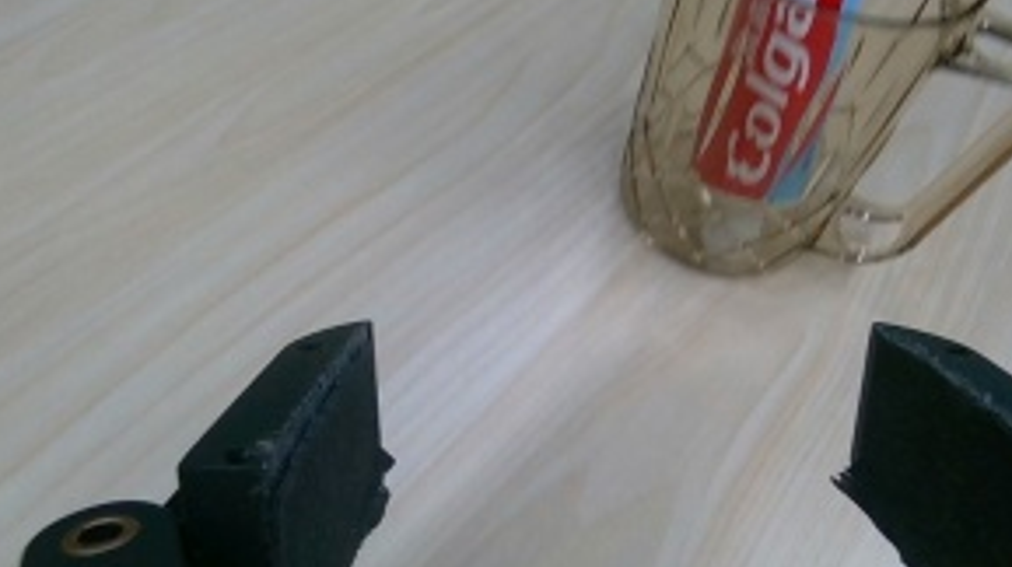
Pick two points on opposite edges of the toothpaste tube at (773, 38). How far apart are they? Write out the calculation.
Physical size ≈ 2.7 cm
Edges: (734, 27), (838, 57)
Size in the image = √((838 − 734)² + (57 − 27)²) = 108 px
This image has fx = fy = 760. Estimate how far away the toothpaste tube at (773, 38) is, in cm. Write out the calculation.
Distance = focal length × physical size / size in the image = 760 × 2.7 / 108 = 19.0 cm
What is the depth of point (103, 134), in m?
0.251
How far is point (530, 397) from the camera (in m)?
0.219
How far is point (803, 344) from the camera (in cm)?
24.1
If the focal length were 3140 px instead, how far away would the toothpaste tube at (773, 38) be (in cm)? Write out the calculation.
Distance = focal length × physical size / size in the image = 3140 × 2.7 / 108 = 78.5 cm
